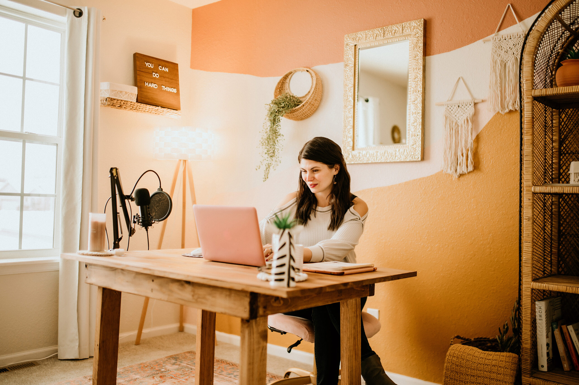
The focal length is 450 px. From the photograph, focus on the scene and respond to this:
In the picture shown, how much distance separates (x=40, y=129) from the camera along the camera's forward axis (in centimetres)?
291

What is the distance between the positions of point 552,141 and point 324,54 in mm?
1473

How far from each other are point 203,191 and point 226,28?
128 cm

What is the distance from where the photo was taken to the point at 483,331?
7.43 feet

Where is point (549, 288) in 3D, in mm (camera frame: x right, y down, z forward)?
(1006, 371, 1744)

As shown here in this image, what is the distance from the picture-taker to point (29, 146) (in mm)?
2861

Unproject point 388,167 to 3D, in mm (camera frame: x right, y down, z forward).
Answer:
(575, -144, 2629)

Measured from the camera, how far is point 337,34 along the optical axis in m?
2.87

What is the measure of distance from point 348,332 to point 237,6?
8.90ft

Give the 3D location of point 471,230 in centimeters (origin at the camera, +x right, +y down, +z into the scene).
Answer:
(94, 20, 234)

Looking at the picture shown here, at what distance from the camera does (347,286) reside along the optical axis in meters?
1.40

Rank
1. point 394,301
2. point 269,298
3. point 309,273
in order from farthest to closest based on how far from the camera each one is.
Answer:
1. point 394,301
2. point 309,273
3. point 269,298

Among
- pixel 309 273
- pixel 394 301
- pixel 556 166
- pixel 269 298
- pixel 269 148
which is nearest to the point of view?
pixel 269 298

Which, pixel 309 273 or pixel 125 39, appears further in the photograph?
pixel 125 39

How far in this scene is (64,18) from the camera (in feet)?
9.46

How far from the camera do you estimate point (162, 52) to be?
3.48 meters

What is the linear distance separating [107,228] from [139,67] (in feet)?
3.86

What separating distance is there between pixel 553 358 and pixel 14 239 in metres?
2.96

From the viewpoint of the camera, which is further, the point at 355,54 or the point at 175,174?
the point at 175,174

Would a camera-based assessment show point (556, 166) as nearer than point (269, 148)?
Yes

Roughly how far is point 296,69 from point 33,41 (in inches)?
66.7

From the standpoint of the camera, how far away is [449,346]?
7.06ft

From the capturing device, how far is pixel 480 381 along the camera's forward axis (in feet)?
6.09
